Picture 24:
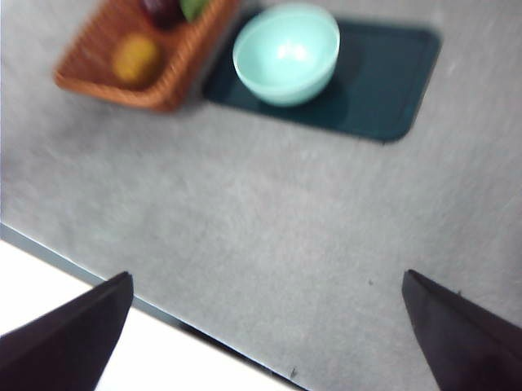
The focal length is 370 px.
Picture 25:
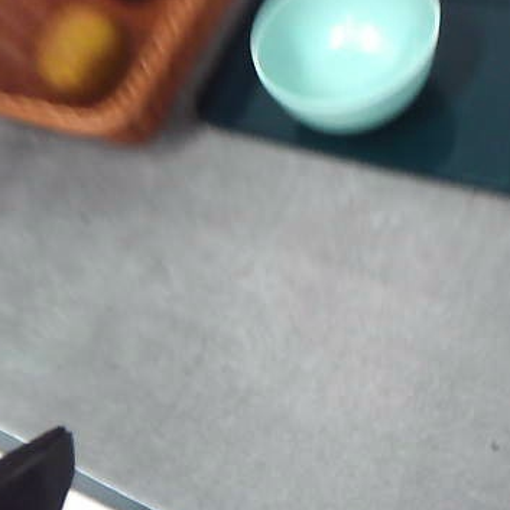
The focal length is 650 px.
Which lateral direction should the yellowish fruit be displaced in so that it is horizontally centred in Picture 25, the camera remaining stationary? Right
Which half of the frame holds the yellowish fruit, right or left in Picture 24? Left
